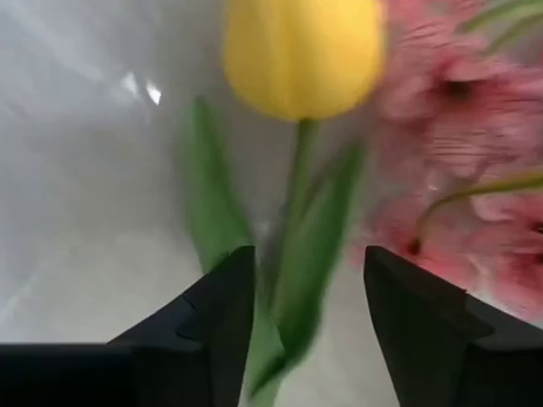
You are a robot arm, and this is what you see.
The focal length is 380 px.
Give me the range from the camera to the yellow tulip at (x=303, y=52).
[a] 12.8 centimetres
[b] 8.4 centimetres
[b] 8.4 centimetres
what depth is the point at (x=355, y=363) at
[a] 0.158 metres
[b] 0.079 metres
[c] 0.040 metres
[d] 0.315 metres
[a] 0.158 metres
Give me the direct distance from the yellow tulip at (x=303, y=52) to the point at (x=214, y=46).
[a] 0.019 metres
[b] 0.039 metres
[b] 0.039 metres
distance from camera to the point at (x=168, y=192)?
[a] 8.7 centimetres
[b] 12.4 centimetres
[b] 12.4 centimetres
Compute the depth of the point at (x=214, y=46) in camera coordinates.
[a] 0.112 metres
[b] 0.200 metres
[a] 0.112 metres
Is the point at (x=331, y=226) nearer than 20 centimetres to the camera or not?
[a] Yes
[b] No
[a] Yes
